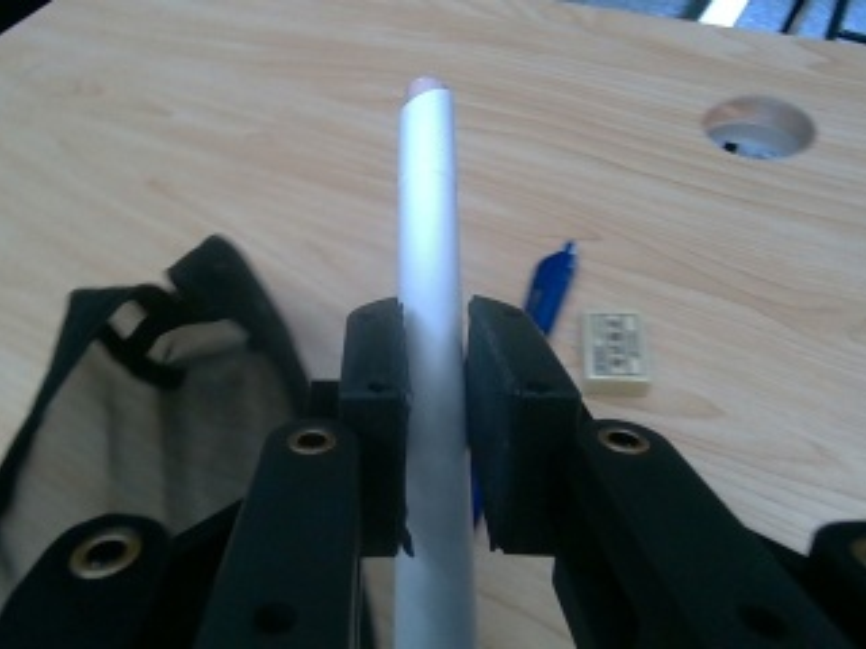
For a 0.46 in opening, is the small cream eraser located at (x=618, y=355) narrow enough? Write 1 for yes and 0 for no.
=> 0
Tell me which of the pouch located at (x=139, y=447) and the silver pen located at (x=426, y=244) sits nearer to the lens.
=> The silver pen
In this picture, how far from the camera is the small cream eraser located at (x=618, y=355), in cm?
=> 21.7 cm
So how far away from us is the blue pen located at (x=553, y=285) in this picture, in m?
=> 0.244 m
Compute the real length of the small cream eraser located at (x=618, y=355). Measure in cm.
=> 3.2 cm
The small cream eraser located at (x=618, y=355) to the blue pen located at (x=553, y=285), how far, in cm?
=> 4.2 cm
